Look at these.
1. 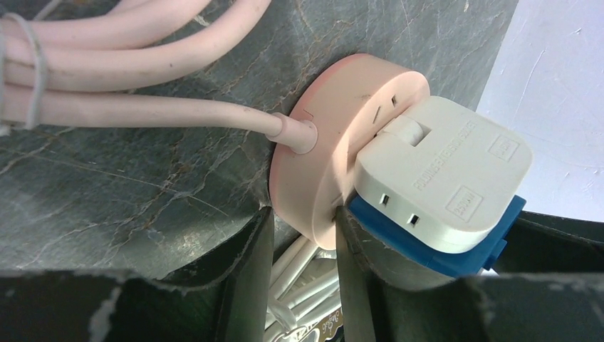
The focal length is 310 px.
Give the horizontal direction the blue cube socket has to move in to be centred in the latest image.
Left
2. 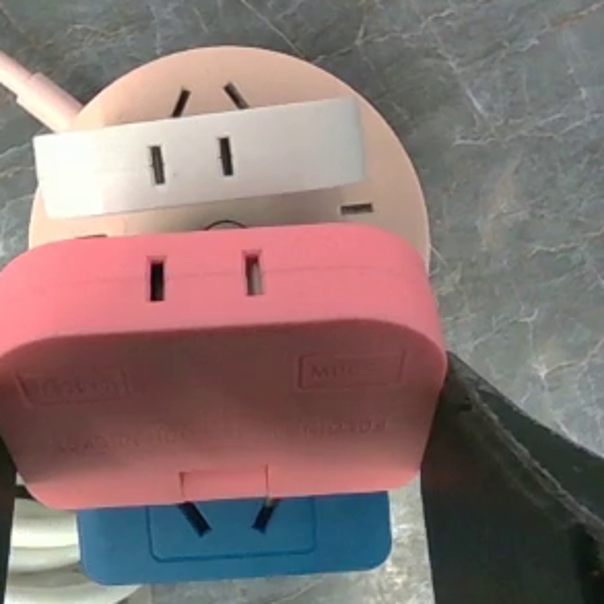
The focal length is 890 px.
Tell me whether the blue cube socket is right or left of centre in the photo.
Left
